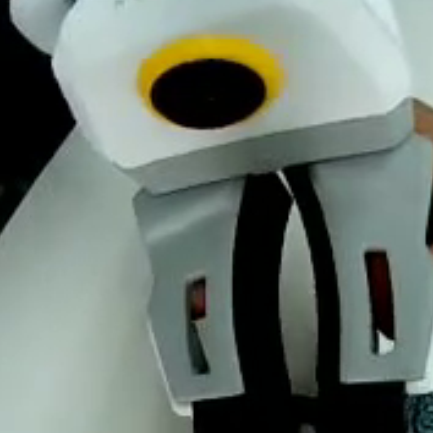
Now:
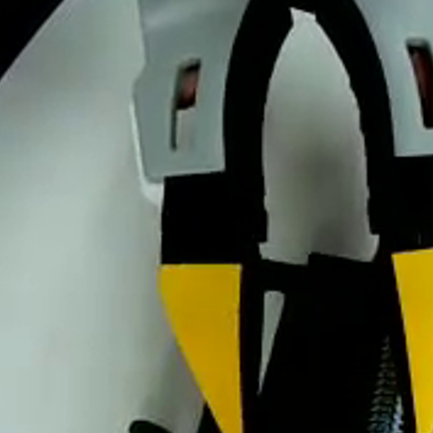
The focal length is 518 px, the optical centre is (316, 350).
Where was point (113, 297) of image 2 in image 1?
[155, 424]
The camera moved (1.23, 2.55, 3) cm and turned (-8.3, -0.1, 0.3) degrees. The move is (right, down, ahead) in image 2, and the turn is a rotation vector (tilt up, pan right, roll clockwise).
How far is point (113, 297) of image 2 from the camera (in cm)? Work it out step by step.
Match in image 1: (155, 424)
Lens distortion: too large to triangulate
Estimated depth: about 22.6 cm
